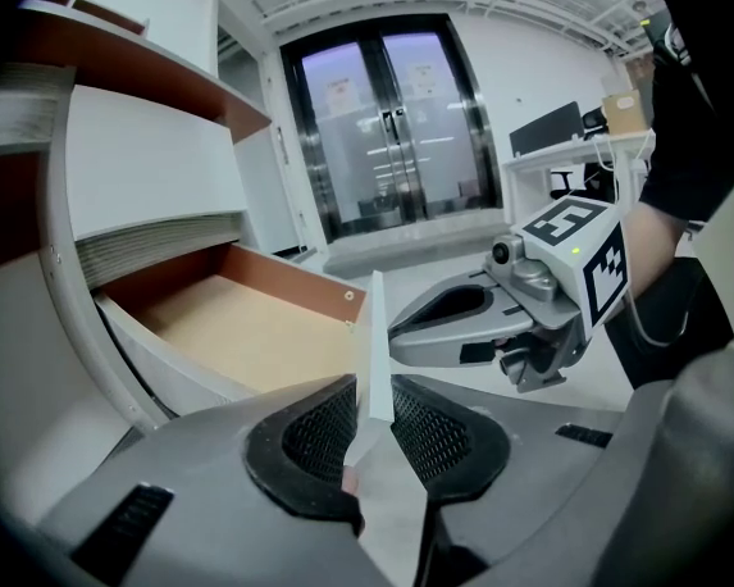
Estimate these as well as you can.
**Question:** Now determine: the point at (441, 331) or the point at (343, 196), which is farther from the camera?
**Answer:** point at (343, 196)

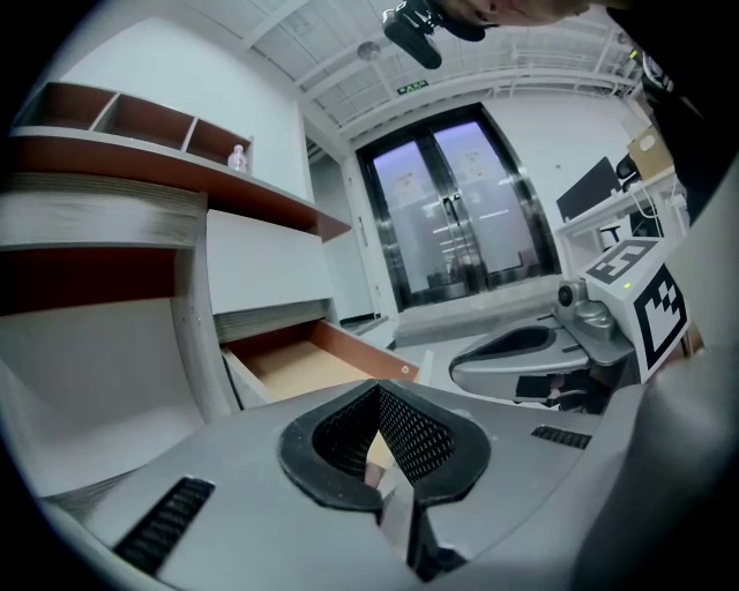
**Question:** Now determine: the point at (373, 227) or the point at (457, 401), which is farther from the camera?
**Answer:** point at (373, 227)

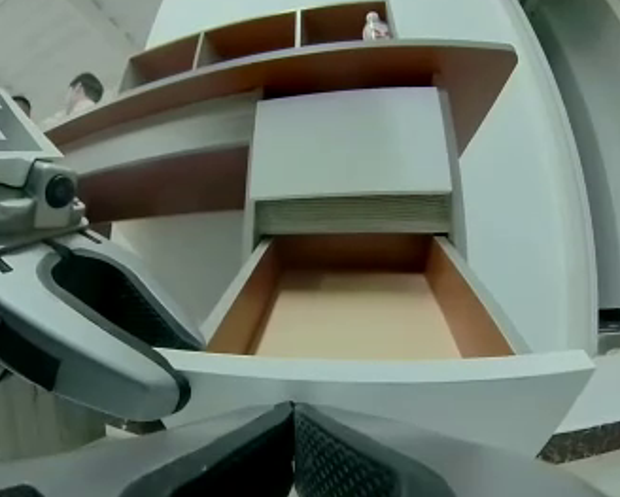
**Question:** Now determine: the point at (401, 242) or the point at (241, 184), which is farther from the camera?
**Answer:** point at (241, 184)

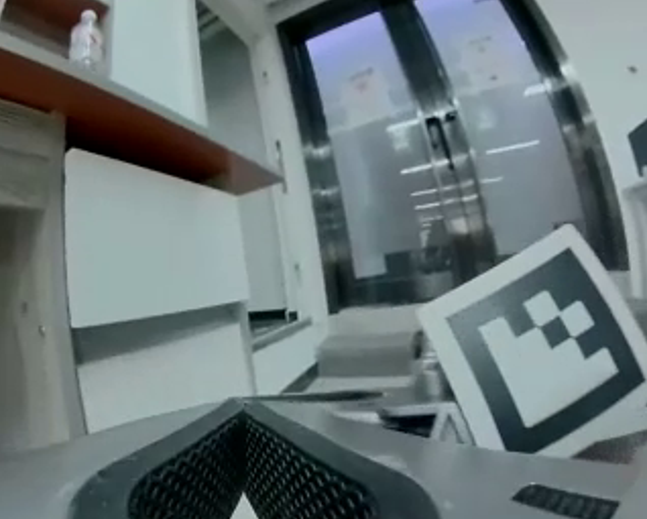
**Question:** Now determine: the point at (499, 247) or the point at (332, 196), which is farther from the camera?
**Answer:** point at (332, 196)

